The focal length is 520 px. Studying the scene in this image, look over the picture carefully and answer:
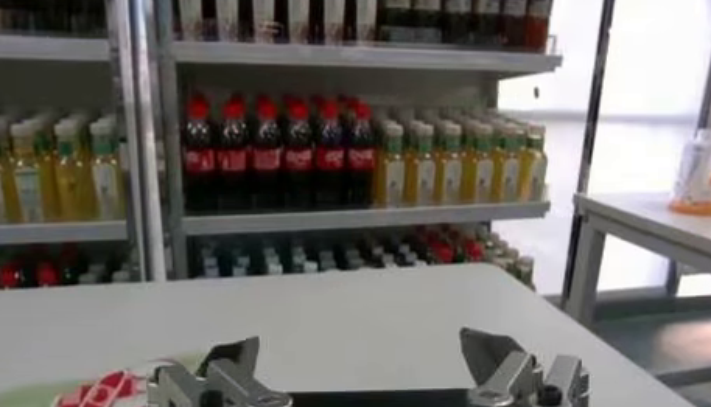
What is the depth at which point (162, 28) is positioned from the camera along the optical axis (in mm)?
983

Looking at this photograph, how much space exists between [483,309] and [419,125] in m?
0.726

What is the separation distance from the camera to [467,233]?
4.717 ft

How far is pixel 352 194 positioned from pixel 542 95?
925 mm

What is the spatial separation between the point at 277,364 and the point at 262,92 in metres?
1.077

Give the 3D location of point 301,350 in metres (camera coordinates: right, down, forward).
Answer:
(-0.049, 0.131, 0.454)

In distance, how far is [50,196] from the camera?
3.429 ft

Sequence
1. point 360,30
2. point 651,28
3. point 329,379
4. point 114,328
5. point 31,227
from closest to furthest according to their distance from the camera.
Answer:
point 329,379 → point 114,328 → point 31,227 → point 360,30 → point 651,28

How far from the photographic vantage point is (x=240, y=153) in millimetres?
1114

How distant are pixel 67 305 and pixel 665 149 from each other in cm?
221.8

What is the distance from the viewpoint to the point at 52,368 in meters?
0.412

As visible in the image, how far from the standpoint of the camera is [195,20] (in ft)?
3.507

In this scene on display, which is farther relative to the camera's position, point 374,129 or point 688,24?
point 688,24

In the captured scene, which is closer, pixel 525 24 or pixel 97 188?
pixel 97 188

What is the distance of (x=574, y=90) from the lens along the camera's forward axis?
71.90 inches

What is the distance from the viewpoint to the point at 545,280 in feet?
6.479

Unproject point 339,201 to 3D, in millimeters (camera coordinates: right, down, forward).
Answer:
(-37, -4, 1189)

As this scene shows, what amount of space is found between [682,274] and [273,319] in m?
2.377

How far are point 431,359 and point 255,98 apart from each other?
106.1 centimetres

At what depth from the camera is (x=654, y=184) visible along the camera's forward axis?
211.3 cm

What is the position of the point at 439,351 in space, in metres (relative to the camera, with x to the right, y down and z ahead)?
(0.076, 0.135, 0.463)

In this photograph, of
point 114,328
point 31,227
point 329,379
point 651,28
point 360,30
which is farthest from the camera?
point 651,28

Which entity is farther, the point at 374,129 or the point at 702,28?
the point at 702,28
